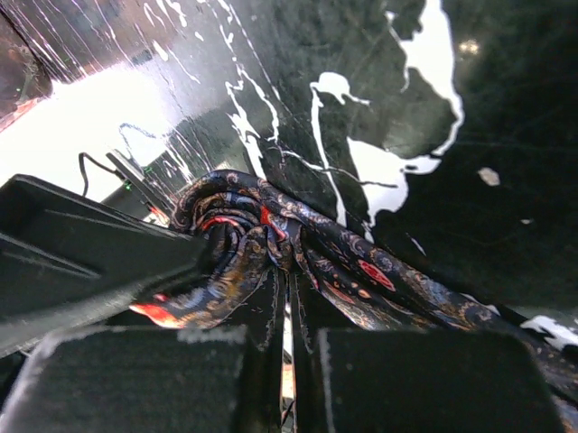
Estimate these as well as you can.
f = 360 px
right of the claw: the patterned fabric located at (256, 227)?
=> No
